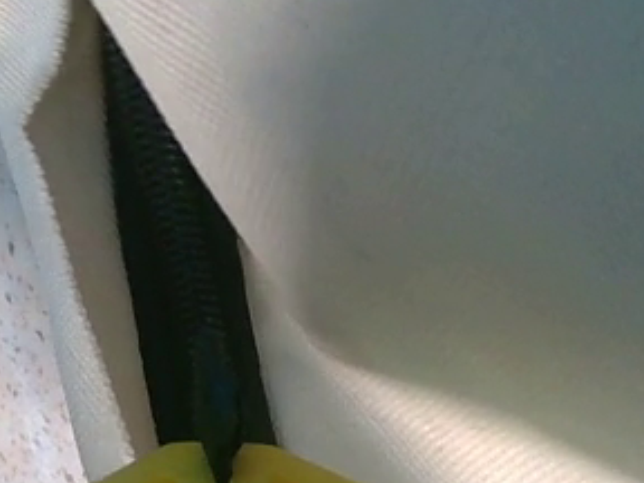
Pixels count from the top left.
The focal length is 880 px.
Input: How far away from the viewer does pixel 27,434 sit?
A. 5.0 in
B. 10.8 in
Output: B.
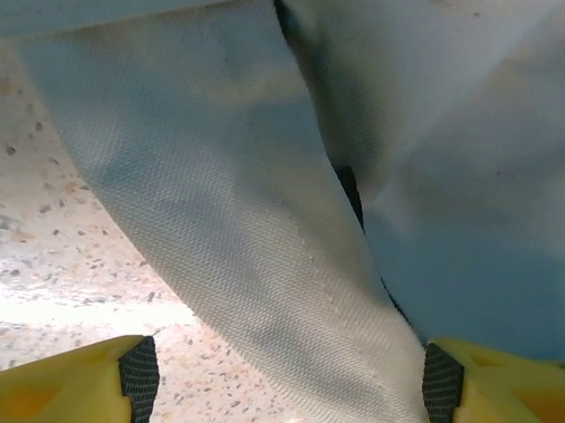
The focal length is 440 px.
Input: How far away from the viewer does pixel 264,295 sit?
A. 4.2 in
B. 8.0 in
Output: A.
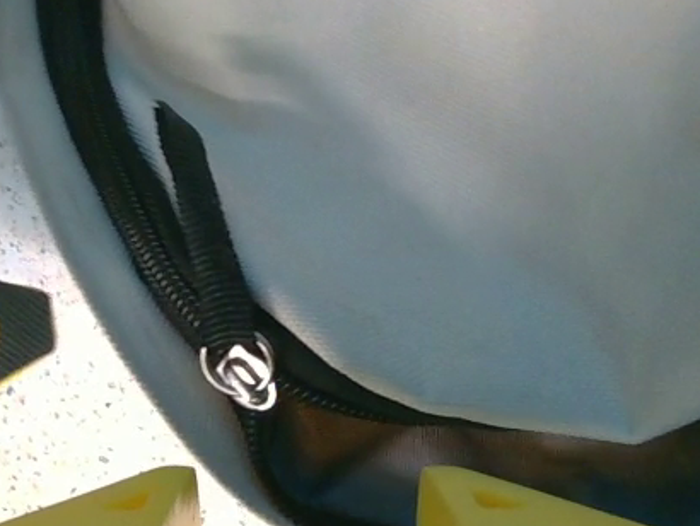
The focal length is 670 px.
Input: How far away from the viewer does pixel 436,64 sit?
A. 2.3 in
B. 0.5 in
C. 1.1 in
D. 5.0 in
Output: D.
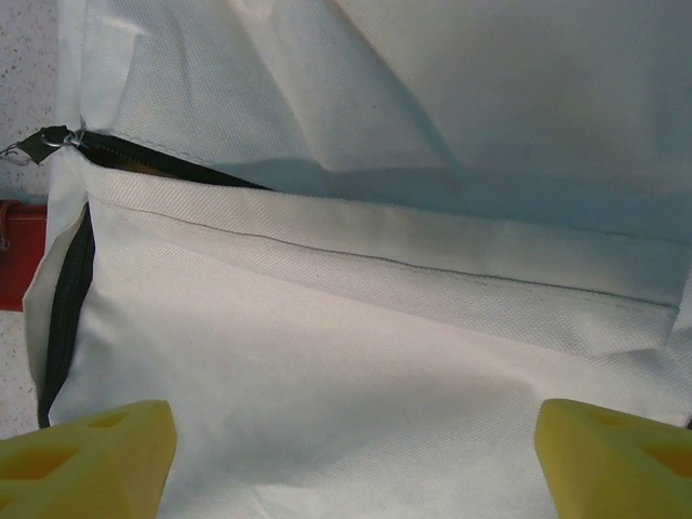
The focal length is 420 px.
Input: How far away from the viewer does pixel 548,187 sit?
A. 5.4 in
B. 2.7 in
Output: A.
